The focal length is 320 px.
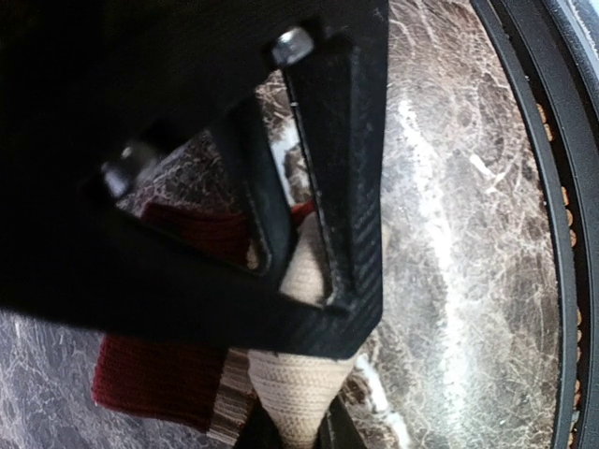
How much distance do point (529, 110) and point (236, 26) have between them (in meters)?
0.124

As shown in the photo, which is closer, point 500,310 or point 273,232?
point 273,232

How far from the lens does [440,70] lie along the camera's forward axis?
106 millimetres

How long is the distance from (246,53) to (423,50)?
0.104 meters

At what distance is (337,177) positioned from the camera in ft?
0.165

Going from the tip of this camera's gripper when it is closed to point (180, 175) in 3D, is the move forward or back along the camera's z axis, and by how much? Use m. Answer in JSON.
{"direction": "forward", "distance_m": 0.026}

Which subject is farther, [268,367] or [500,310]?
[500,310]

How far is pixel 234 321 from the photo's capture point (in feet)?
0.150

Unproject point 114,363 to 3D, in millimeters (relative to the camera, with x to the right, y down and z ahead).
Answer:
(-58, 45, 88)

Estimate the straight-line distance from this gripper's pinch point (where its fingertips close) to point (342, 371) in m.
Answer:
0.025

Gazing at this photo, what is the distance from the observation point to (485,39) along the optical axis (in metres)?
0.104

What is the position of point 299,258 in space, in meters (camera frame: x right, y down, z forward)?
(0.002, 0.007, 0.065)

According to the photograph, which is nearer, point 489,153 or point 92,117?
point 92,117

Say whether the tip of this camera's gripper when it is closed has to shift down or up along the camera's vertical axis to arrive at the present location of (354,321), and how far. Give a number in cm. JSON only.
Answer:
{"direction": "up", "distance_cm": 3.2}

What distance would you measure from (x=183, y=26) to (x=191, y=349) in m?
0.093

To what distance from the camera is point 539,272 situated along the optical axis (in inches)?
3.74

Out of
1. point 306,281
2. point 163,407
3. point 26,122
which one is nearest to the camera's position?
point 26,122

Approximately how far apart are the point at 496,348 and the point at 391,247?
0.057 meters

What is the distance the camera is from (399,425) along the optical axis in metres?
0.098

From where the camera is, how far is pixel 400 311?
0.334 feet

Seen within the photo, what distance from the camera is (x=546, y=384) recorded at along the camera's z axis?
90mm

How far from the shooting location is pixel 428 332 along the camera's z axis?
0.328ft

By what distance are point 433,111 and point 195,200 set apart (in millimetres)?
94

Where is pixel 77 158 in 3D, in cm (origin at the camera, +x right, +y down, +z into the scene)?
(-2.2, -0.7, 2.7)

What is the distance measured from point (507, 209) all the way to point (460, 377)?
0.208 feet

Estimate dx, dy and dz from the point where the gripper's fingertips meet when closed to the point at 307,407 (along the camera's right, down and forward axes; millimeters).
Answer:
(2, -9, -23)

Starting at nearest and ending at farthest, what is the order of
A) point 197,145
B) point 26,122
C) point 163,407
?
1. point 26,122
2. point 163,407
3. point 197,145
